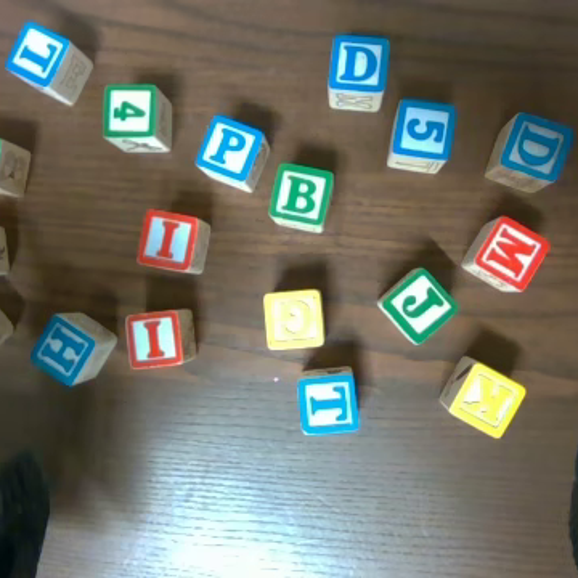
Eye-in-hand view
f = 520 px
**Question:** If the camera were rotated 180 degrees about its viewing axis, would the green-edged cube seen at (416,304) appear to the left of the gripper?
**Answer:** yes

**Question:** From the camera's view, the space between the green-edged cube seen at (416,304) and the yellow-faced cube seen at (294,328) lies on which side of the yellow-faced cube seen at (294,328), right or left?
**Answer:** right

